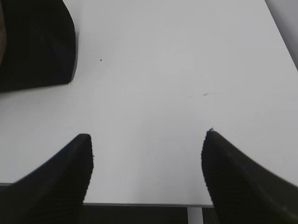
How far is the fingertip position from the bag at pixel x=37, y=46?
31.9 cm
